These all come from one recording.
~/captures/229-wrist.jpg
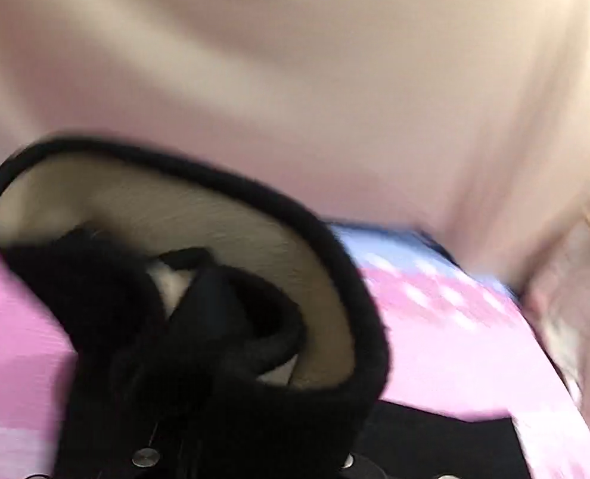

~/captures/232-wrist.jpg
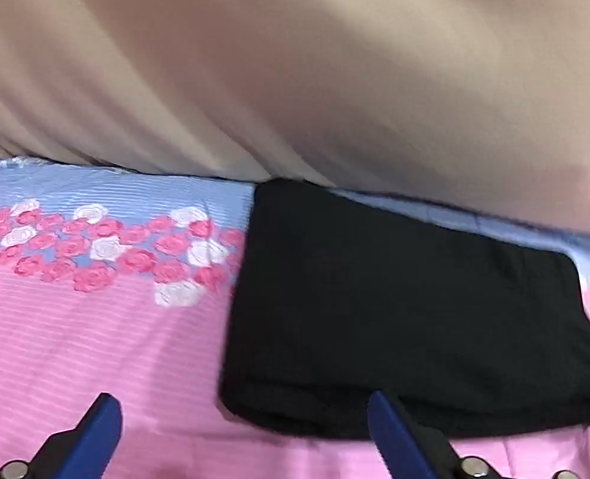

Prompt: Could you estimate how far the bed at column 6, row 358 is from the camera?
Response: ~0.169 metres

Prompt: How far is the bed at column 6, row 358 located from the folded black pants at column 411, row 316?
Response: ~0.253 metres

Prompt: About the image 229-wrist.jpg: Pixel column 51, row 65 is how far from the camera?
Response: ~0.327 metres

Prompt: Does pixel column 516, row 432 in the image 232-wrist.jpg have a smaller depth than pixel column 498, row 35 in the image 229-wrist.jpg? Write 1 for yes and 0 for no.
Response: 1

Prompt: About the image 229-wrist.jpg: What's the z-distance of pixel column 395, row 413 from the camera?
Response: ~0.309 metres

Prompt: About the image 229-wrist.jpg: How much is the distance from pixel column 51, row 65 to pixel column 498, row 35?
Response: ~0.569 metres

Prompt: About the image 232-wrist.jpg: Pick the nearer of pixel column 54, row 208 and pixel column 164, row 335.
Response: pixel column 164, row 335

